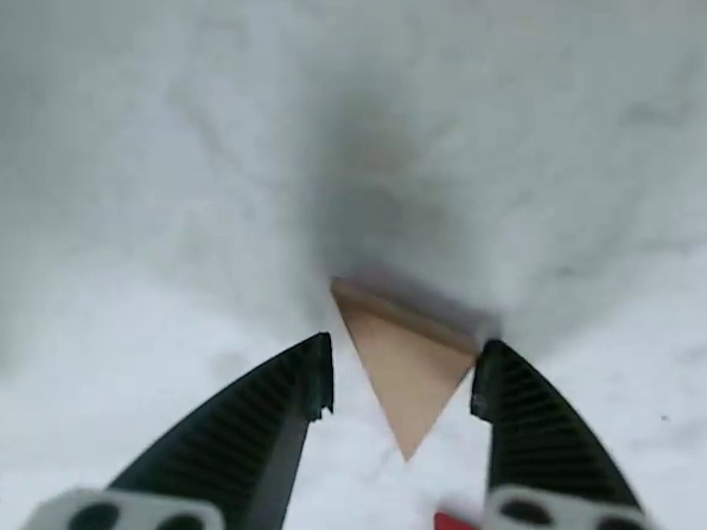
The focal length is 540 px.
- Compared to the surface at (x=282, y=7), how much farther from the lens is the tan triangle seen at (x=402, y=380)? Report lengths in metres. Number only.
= 0.042
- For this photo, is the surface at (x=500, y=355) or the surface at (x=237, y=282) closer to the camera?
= surface at (x=500, y=355)
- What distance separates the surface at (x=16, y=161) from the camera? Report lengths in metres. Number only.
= 0.126
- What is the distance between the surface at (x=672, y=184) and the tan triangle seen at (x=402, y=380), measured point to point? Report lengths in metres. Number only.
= 0.076
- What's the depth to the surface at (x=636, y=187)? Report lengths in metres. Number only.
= 0.112
